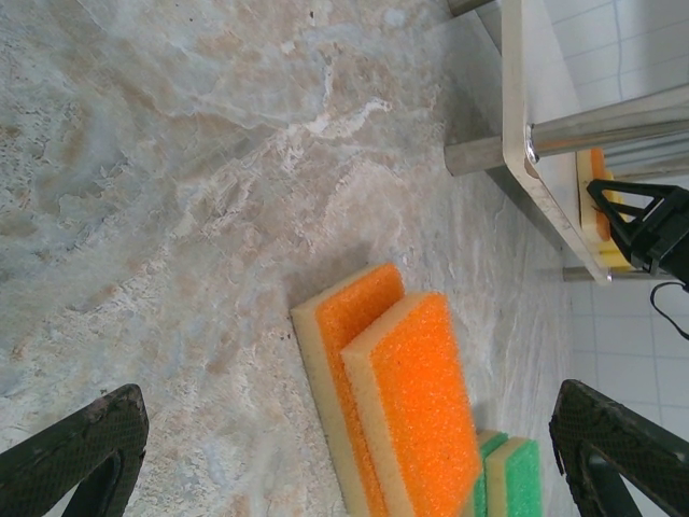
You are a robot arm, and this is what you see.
[request] What's the depth to the spot at 281,28? (in cm) No need to be exact. Use a full sentence.
[reply] In camera coordinates, the spot at 281,28 has a depth of 20 centimetres.
[request] Which object has the greater depth, the marble table at 160,161 or the spot at 635,156? Use a full sentence.
[reply] Of the marble table at 160,161 and the spot at 635,156, the one with the larger depth is the spot at 635,156.
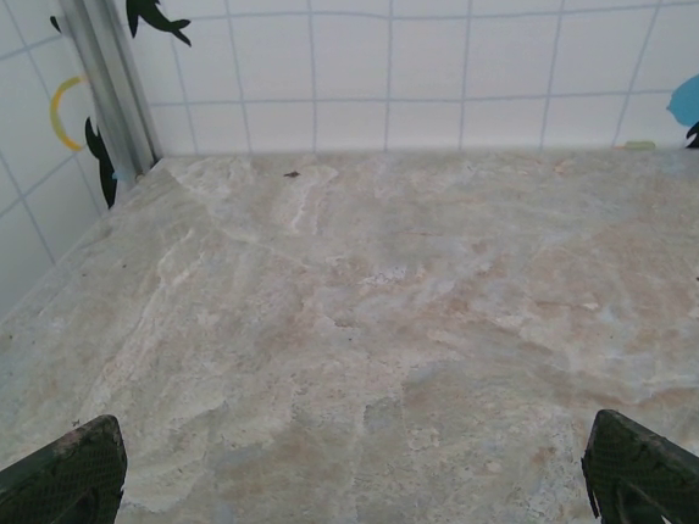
[request] What's the depth to the marbled grey tabletop at 361,322? (in cm) No need to be exact. Use a full sentence.
[reply] In camera coordinates, the marbled grey tabletop at 361,322 has a depth of 27 centimetres.
[request] Which object has the greater depth, the spot at 550,198 or the spot at 231,367? Use a full sentence.
[reply] Of the spot at 550,198 and the spot at 231,367, the one with the larger depth is the spot at 550,198.
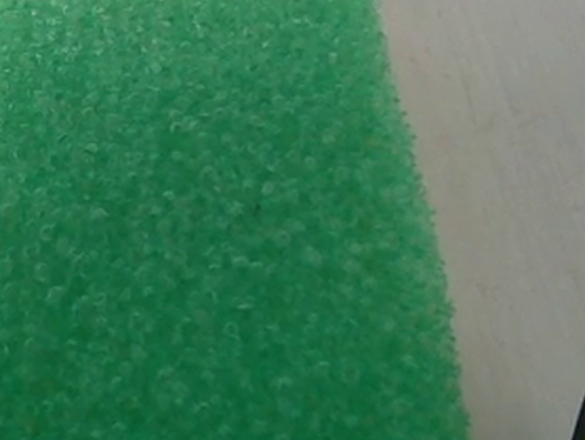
[request] What's the depth to the green sponge at 188,300? (in cm) No need to be exact. Use a full sentence.
[reply] In camera coordinates, the green sponge at 188,300 has a depth of 10 centimetres.
[request] Which object has the greater depth, the spot at 512,70 or the spot at 13,281? Use a full sentence.
[reply] Of the spot at 512,70 and the spot at 13,281, the one with the larger depth is the spot at 512,70.
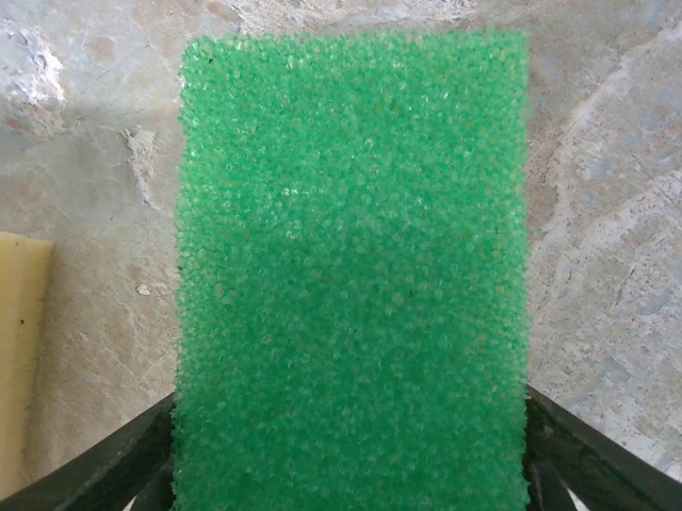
[request] What's the depth to the green-faced sponge at 352,277? (in cm) No need to be exact. Use a full sentence.
[reply] In camera coordinates, the green-faced sponge at 352,277 has a depth of 8 centimetres.
[request] Which object has the greater depth, the spot at 256,455 or the spot at 70,115? Use a full sentence.
[reply] Of the spot at 256,455 and the spot at 70,115, the one with the larger depth is the spot at 70,115.
